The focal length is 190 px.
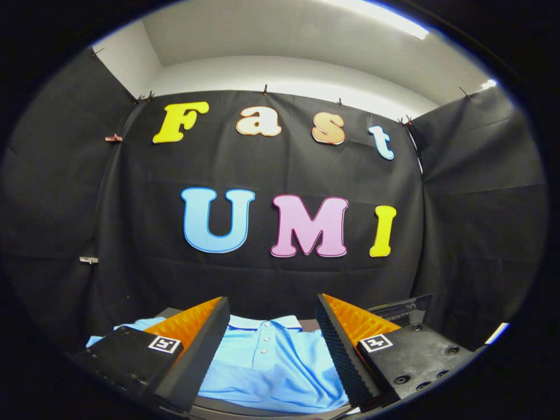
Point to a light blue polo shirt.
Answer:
(269,364)

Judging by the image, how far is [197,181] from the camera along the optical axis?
2.639 ft

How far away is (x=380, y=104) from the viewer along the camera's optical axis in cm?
110.1

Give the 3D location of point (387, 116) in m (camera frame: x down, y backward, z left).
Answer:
(-0.795, -1.085, -0.792)

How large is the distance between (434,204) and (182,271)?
57.32 inches

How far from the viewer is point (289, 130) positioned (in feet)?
3.02

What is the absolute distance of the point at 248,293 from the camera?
75.4 cm

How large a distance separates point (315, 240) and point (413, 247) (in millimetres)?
650

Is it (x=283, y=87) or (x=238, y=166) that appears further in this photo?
(x=283, y=87)

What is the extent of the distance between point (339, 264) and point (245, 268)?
43.2cm

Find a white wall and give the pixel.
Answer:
(281, 73)

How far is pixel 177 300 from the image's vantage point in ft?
2.27

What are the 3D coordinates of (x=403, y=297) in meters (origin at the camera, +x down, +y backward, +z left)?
(0.586, -0.852, -0.754)

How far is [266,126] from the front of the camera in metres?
0.91

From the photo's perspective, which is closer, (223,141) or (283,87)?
(223,141)

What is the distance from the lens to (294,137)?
3.006 ft

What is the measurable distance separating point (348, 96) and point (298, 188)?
0.92m

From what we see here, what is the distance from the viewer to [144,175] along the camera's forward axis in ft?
2.50
